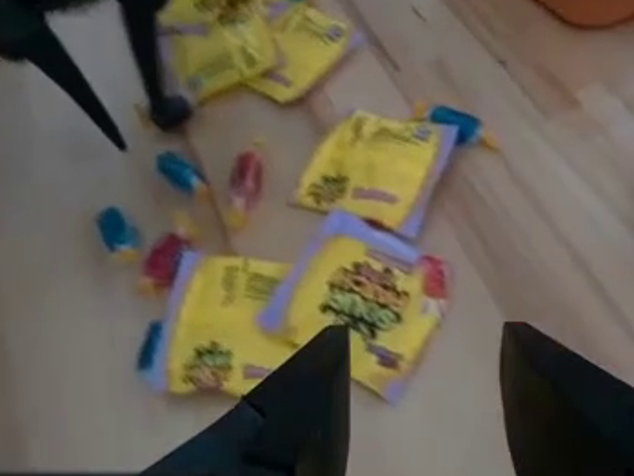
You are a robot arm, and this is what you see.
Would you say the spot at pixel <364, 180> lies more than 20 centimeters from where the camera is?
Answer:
Yes.
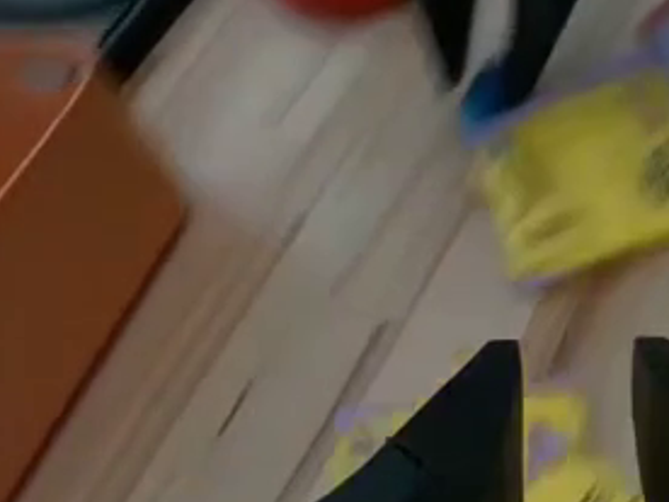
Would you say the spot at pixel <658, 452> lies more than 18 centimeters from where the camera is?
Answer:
No.
